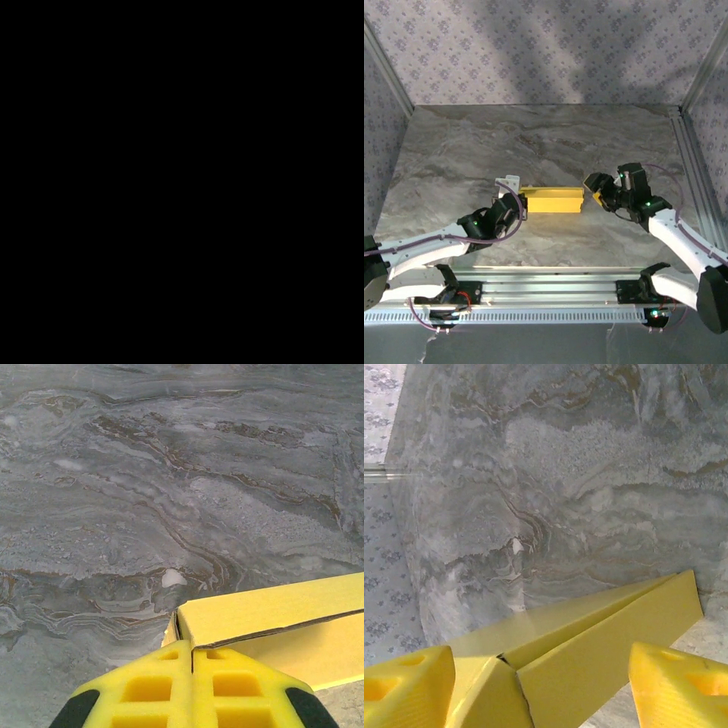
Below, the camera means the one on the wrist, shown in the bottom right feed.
the box near [599, 648] distance (gripper tips): 5 centimetres
